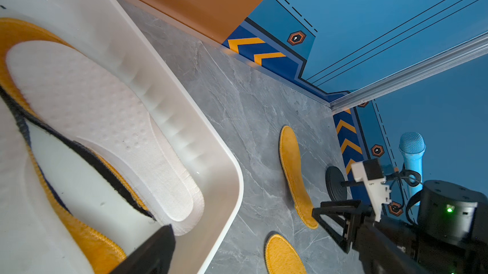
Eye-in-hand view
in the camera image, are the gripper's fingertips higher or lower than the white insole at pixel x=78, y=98 In the camera image, the gripper's fingertips appear lower than the white insole at pixel x=78, y=98.
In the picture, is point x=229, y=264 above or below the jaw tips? In the picture, point x=229, y=264 is below the jaw tips.
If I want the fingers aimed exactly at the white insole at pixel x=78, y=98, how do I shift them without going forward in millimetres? Shift it 193mm left and 24mm up.
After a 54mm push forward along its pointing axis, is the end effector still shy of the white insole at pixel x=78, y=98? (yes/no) Yes
